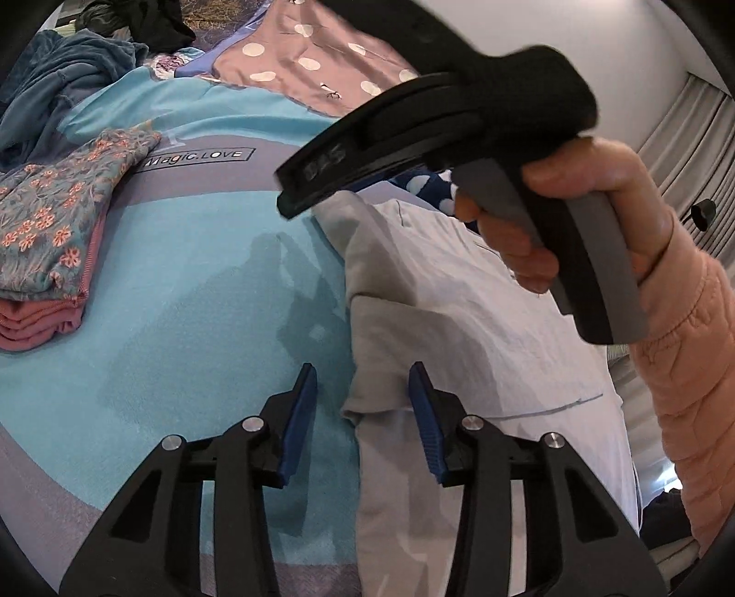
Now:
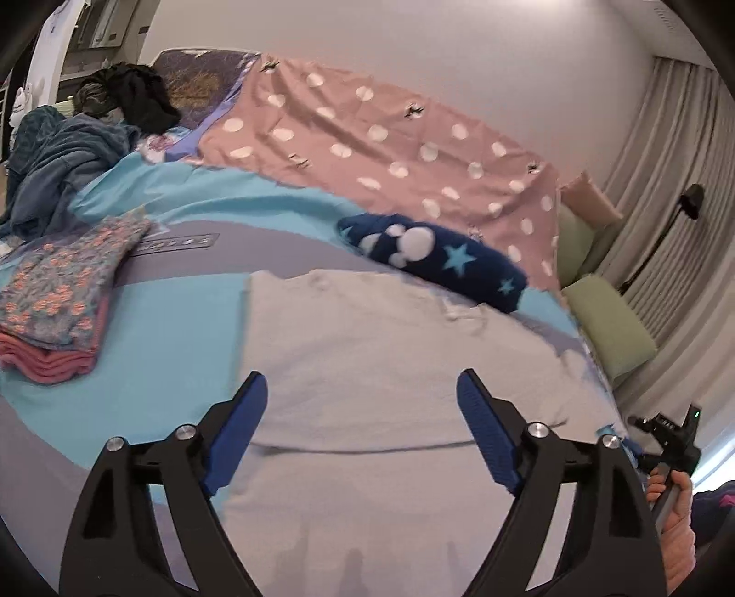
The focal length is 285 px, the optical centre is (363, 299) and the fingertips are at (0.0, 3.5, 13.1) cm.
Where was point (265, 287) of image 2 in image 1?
[355, 211]
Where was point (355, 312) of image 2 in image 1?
[446, 256]
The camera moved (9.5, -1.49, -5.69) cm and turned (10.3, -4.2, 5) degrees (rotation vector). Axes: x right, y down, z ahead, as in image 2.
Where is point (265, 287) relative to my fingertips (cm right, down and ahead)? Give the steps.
Match in image 1: (355, 211)
Lens distortion: small
Without the rotation = (355, 211) rotated by (-10.3, 4.2, -5) degrees = (371, 265)
Disparity in x = 371 − 265 = 106 px
Pixels from centre = 371 − 363 = 8 px
Depth = (focal length × move right − pixels from centre × move ahead) ÷ disparity = (285 × 9.5 − 8 × (-5.69)) ÷ 106 = (2707.5 − (-45.52)) ÷ 106 = 2753.02 ÷ 106 = 26.0 cm
Right of the camera ≈ -9.4 cm
Down from the camera ≈ -1.2 cm
From the fingertips = (right, down, depth) − fingertips = (-9.4, -1.2, 26.0) − (0.0, 3.5, 13.1) = (-9.4, -4.7, 12.9) cm
Between the fingers? no
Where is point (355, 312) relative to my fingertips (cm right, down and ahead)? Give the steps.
Match in image 1: (446, 256)
Lens distortion: small
Without the rotation = (446, 256) rotated by (-10.3, 4.2, -5) degrees = (466, 299)
Disparity in x = 466 − 355 = 111 px
Pixels from centre = 466 − 363 = 103 px
Depth = (focal length × move right − pixels from centre × move ahead) ÷ disparity = (285 × 9.5 − 103 × (-5.69)) ÷ 111 = (2707.5 − (-586.07)) ÷ 111 = 3293.57 ÷ 111 = 29.7 cm
Right of the camera = (x − centre x) × depth ÷ focal length = (355 − 363) × 29.7 ÷ 285 = -0.8 cm
Down from the camera = (y − centre y) × depth ÷ focal length = (312 − 299) × 29.7 ÷ 285 = 1.4 cm
From the fingertips = (right, down, depth) − fingertips = (-0.8, 1.4, 29.7) − (0.0, 3.5, 13.1) = (-0.8, -2.1, 16.6) cm
Between the fingers? no
